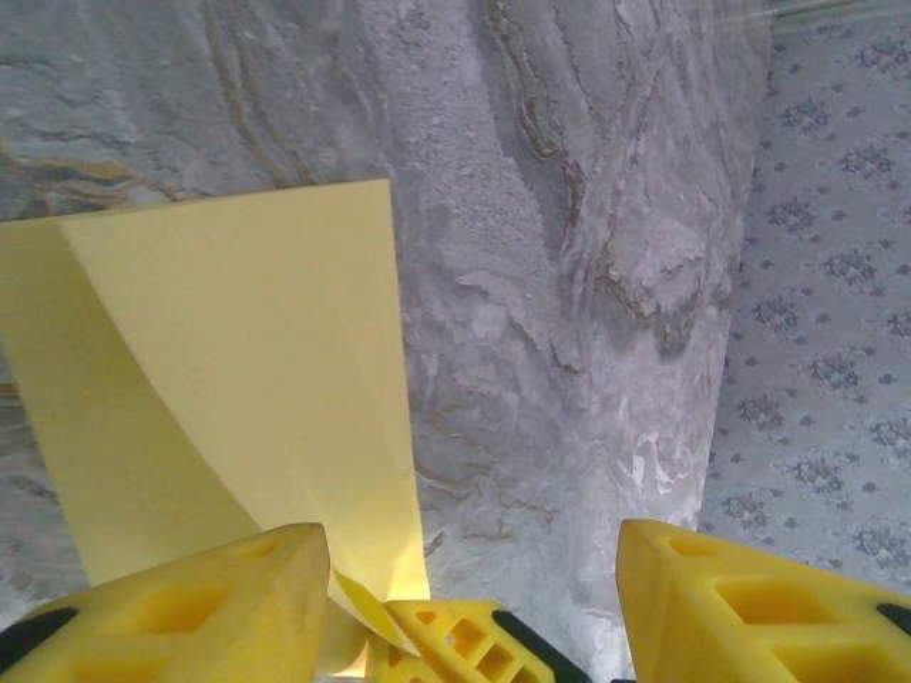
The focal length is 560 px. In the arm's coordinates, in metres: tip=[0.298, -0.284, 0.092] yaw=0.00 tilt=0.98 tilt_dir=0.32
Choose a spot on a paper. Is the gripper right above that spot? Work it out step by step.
Paper: at (207, 355)
Spot straight below the gripper: (222, 456)
Offset right in the picture ≈ -0.002 m
Offset up in the picture ≈ 0.025 m
Picture right, in the arm's axes = (cos(yaw), sin(yaw)) = (cos(0.00), sin(0.00)) = (1.000, 0.000)
Picture up, in the arm's axes = (-sin(yaw), cos(yaw)) = (0.000, 1.000)
Move = offset right × picture right + offset up × picture up = -0.002 × (1.000, 0.000) + 0.025 × (0.000, 1.000) = (-0.002, 0.025) m
Goal = tip + move = (0.298, -0.284) + (-0.002, 0.025) = (0.296, -0.259) m
Length of the move = √((-0.002)² + 0.025²) = 0.025 m
Lined up (within 0.02 m)? 0.025 ≥ 0.02, so no
